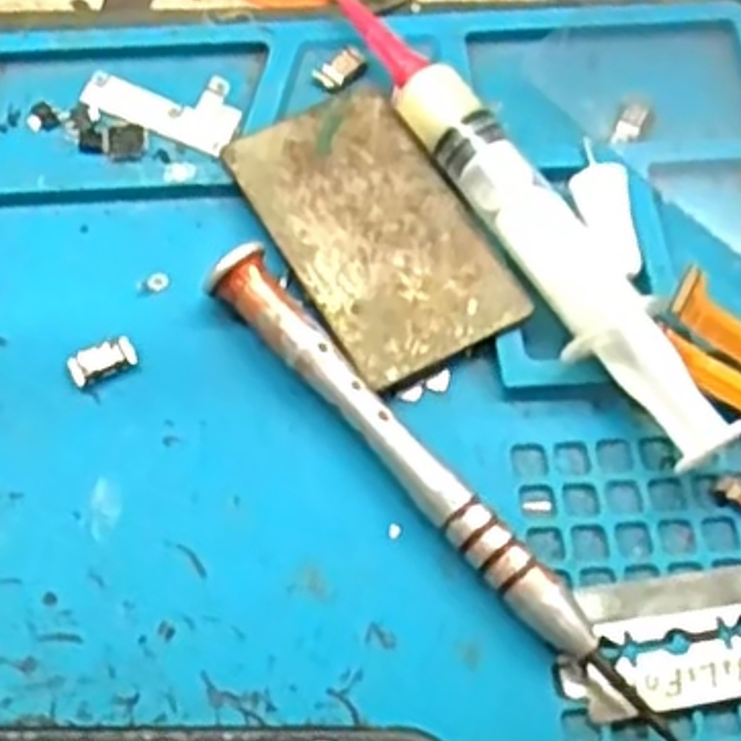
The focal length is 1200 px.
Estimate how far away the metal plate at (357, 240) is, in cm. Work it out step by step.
Endpoints: (291, 115), (456, 355)
Actual size ≈ 5.7 cm
Apparent size = sqrt((456 - 291)^2 + (355 - 115)^2) = 291 px
Distance = focal length * actual size / apparent size = 1200 * 5.7 / 291 = 23.5 cm
